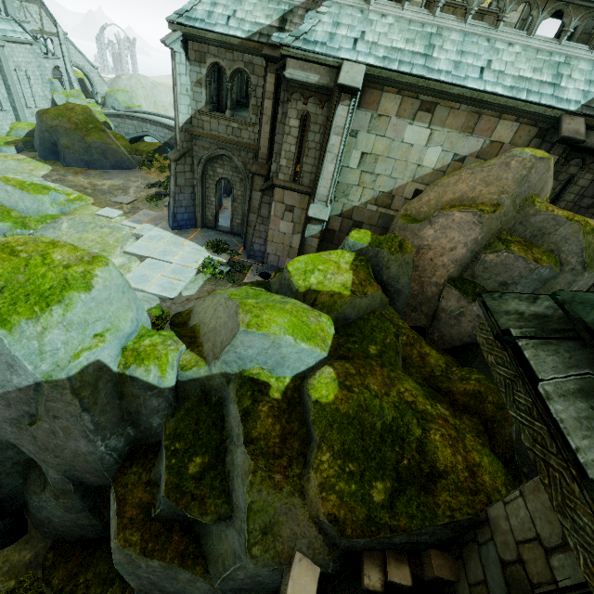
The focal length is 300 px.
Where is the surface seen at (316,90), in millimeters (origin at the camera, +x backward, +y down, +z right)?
(-10078, -7007, 677)

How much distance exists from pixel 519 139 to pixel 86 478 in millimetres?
15173

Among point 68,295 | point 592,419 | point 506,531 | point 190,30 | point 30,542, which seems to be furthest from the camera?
point 190,30

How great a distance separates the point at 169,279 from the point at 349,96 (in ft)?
31.8

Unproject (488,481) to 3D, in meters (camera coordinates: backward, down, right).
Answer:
(-4.38, 2.72, 2.83)

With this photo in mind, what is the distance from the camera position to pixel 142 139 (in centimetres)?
3972

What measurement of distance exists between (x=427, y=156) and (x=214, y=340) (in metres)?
9.87

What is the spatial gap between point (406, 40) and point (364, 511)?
12371 mm

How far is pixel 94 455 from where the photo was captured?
518 centimetres

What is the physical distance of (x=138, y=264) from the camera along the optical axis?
1334cm

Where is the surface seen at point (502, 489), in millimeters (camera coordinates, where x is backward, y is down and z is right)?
(-4359, 2827, 3018)

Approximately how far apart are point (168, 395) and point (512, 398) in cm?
555

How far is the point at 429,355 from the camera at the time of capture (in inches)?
280

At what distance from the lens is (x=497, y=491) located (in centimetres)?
431

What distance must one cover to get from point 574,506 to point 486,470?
14.3 feet

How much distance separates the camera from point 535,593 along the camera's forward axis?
9.95 feet

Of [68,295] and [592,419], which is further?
[68,295]

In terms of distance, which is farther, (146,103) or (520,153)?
(146,103)

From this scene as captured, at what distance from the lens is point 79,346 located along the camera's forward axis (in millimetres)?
4574

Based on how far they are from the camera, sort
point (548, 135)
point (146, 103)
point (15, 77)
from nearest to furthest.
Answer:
point (548, 135) < point (15, 77) < point (146, 103)

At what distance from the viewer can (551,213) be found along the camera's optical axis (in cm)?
832

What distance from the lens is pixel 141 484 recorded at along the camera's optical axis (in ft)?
17.6

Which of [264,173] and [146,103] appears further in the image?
[146,103]
